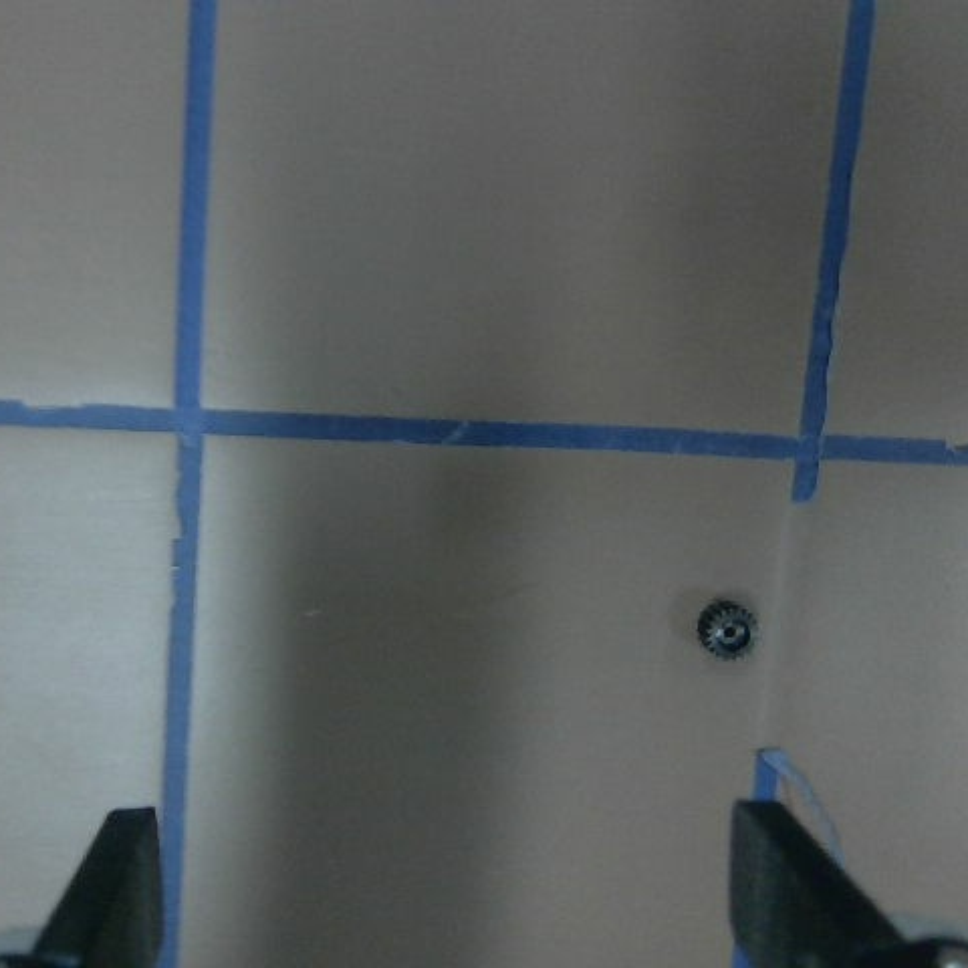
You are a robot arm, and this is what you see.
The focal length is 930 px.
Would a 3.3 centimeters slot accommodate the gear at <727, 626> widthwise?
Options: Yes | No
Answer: Yes
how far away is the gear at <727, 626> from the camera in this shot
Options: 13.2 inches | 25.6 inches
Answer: 13.2 inches
